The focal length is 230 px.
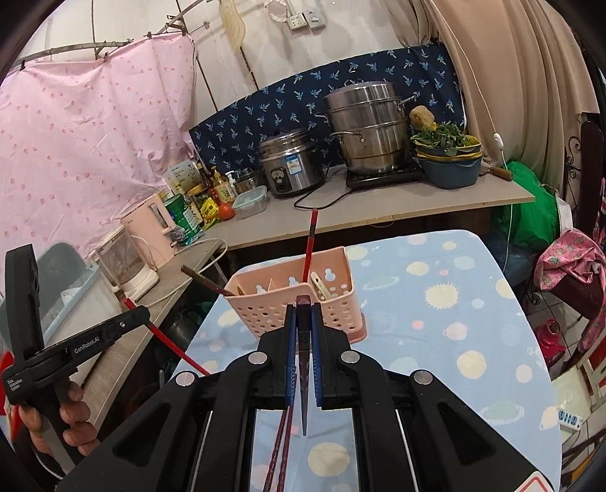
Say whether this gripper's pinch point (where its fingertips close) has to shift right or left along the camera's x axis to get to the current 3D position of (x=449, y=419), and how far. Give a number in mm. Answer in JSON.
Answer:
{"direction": "right", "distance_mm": 42}

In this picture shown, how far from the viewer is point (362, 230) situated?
686 mm

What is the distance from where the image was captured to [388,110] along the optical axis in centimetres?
62.1

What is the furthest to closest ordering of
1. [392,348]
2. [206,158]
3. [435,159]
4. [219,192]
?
[206,158]
[219,192]
[435,159]
[392,348]

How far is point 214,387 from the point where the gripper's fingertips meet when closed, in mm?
70

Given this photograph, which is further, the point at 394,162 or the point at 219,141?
the point at 219,141

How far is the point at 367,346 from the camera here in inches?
13.49

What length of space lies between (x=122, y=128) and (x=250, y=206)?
0.757 m

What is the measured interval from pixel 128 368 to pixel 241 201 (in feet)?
2.473

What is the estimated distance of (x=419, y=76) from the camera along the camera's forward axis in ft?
2.409

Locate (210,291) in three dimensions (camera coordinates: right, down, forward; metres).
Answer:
(-0.374, 0.148, 0.874)

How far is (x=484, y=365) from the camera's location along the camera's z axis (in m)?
0.229

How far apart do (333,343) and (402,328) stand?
306 mm

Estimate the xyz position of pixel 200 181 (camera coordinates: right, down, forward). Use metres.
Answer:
(-0.601, -0.423, 1.222)

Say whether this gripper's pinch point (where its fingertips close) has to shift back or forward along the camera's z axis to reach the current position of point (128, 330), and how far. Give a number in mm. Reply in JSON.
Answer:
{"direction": "forward", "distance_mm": 36}

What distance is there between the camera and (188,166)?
3.829 feet

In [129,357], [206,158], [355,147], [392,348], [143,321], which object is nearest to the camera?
[143,321]

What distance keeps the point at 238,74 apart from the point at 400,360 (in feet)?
4.711

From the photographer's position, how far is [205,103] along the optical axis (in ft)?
3.622

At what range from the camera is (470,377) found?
22.6 centimetres

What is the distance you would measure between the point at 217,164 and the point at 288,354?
1394mm

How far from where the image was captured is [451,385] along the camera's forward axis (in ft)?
0.760

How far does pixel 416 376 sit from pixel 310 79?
3.860ft

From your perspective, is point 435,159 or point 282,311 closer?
point 282,311

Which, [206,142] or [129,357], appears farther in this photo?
[206,142]

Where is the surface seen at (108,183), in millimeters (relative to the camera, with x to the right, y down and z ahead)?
(-788, -285, 666)

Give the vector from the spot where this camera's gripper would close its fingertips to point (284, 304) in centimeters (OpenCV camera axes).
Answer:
(-2.8, 3.2, 18.5)
